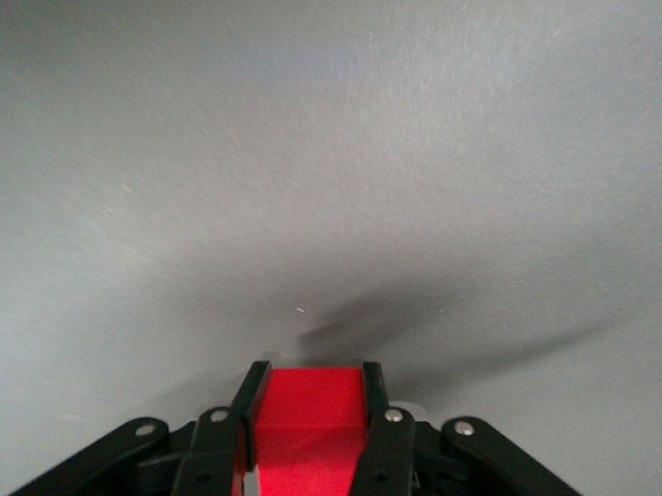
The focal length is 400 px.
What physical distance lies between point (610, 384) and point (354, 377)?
0.361 ft

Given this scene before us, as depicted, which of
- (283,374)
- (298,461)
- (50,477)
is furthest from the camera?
(283,374)

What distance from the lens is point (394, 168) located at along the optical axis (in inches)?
6.03

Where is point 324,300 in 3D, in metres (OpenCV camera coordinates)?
(-0.004, 0.021, 0.164)

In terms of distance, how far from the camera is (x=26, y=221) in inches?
6.49

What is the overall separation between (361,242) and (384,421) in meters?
0.069

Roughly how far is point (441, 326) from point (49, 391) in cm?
17.6

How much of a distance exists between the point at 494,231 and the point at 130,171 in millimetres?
146

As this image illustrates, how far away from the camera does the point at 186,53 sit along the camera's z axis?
0.489 feet

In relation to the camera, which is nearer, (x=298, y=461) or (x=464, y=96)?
(x=298, y=461)

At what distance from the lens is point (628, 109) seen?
0.475 ft

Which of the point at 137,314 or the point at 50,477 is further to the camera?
the point at 137,314

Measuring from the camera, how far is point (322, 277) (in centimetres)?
16.3

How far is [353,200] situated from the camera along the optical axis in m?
0.156

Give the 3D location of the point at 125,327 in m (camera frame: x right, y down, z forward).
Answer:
(-0.090, 0.033, 0.171)

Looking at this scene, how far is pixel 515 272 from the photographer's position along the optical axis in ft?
0.518

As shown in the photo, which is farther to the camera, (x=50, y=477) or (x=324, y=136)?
(x=324, y=136)

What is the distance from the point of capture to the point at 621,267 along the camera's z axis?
0.510ft

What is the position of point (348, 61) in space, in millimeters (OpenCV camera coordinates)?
(5, -69, 147)

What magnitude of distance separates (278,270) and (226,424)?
6.5 cm

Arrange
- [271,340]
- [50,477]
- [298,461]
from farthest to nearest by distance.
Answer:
[271,340] → [298,461] → [50,477]

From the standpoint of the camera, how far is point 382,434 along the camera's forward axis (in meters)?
0.108

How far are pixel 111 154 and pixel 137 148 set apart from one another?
0.011 metres
